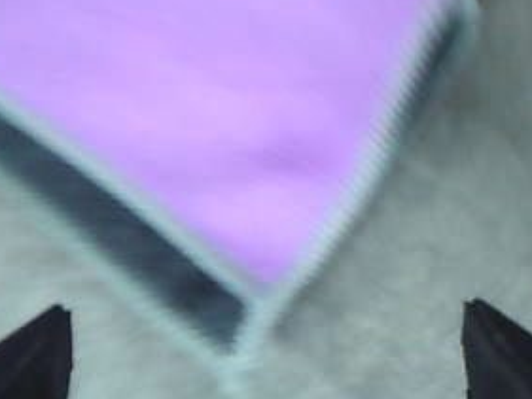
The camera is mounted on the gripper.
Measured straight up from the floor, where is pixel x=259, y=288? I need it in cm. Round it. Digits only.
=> 2
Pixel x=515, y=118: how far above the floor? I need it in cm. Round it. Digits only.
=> 0
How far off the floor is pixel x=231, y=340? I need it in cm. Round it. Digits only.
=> 2
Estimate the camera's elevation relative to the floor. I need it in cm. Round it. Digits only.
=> 21
